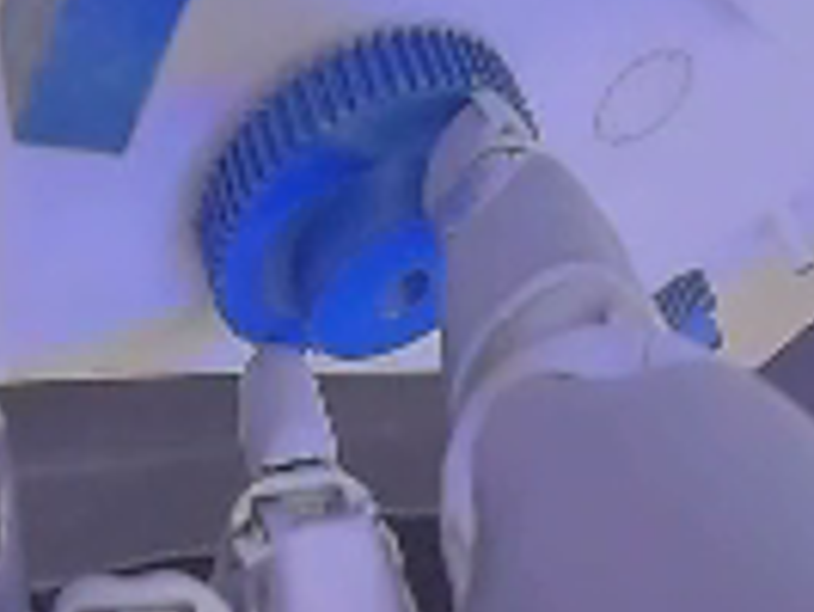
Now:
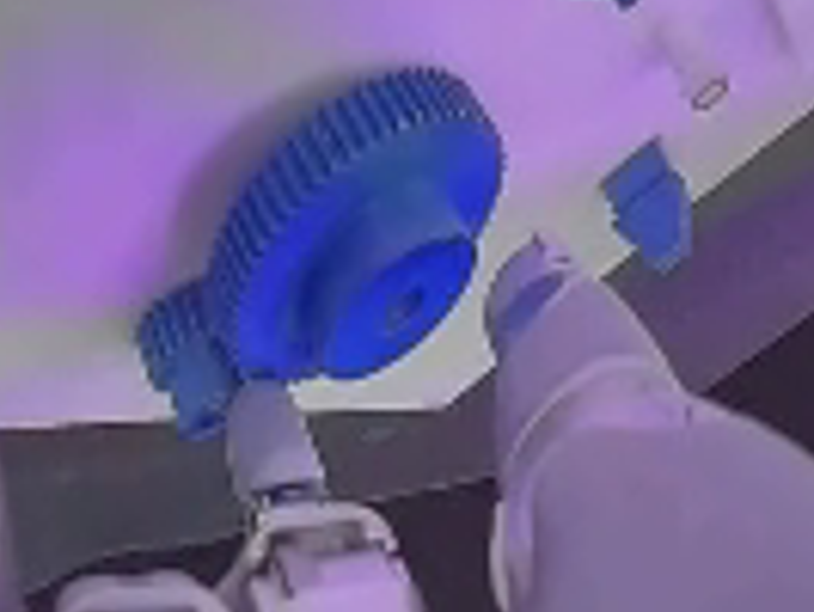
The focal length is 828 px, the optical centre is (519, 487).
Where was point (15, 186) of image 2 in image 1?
[647, 210]
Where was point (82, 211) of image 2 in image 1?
[666, 225]
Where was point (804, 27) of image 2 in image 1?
out of view
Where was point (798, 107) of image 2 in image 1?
out of view
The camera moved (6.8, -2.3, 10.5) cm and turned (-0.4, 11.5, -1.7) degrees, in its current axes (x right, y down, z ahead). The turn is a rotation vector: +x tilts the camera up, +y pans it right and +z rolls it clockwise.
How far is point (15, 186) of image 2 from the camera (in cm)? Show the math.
Match in image 1: (647, 210)
Lens distortion: too large to triangulate
Estimated depth ≈ 10.7 cm
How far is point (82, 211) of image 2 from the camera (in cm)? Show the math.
Match in image 1: (666, 225)
Lens distortion: too large to triangulate
Estimated depth ≈ 12.1 cm
